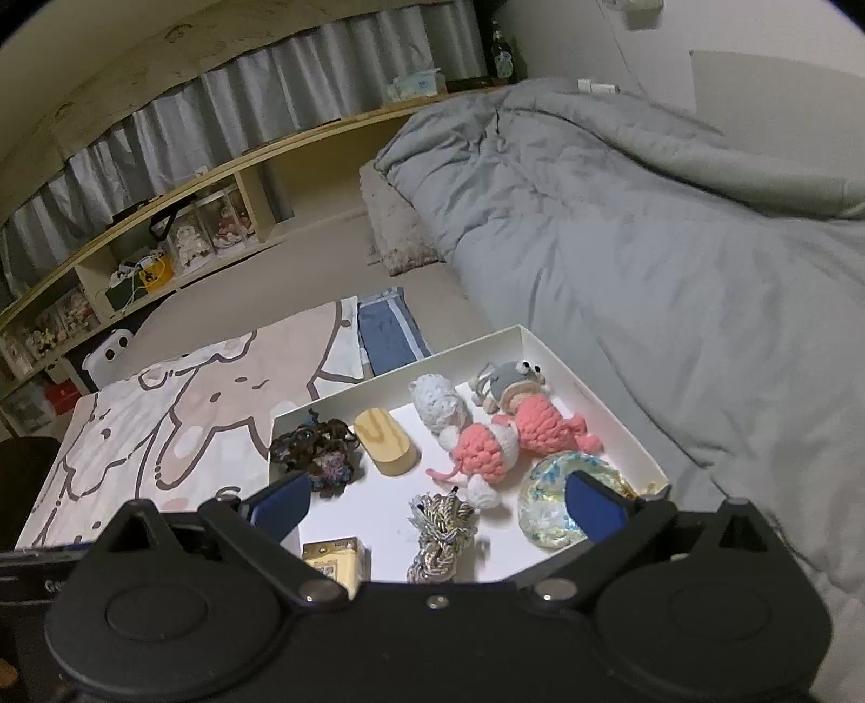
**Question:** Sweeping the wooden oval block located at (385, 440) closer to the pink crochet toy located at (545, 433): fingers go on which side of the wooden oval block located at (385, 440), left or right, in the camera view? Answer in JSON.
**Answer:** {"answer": "left"}

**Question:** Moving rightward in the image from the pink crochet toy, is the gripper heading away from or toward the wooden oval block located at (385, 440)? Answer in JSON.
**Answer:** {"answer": "away from"}

